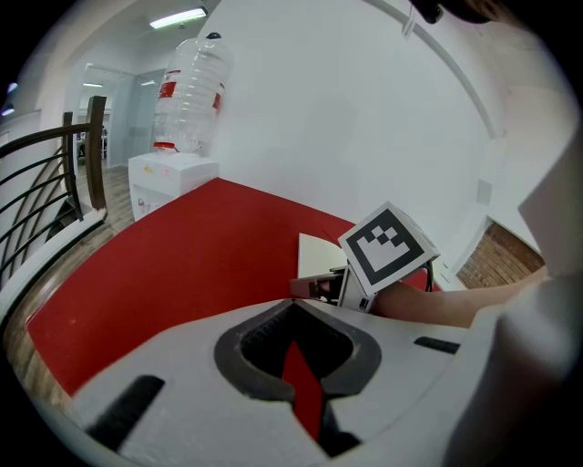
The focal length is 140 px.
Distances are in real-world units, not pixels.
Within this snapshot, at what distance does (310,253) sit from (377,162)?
62.7 centimetres

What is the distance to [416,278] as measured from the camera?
461 millimetres

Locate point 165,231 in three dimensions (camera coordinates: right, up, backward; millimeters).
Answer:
(-273, 4, -236)

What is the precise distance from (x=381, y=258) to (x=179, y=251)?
12.08 inches

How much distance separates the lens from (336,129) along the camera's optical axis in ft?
1.735

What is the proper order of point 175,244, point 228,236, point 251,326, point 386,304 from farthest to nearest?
point 228,236 > point 175,244 > point 386,304 > point 251,326

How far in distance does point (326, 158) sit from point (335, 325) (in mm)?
685

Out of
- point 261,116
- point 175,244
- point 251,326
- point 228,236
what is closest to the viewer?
point 251,326

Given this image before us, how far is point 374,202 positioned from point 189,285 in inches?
34.16

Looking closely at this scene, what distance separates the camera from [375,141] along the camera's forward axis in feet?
1.798

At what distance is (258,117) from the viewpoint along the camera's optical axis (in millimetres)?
498

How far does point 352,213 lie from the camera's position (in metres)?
0.742

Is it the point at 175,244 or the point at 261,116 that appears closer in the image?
the point at 175,244

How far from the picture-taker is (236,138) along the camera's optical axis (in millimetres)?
539

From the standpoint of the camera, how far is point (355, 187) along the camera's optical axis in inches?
26.30

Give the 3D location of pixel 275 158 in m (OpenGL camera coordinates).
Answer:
(-0.075, 0.351, -0.595)

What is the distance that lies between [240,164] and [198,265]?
55.8cm

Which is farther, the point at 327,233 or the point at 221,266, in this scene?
the point at 327,233

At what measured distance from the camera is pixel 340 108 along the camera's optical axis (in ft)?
1.570

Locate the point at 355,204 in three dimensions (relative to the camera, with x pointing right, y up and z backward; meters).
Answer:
(0.357, 0.157, -0.715)

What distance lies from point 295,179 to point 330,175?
174mm

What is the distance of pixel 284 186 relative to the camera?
2.175 ft

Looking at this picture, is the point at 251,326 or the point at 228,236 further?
the point at 228,236
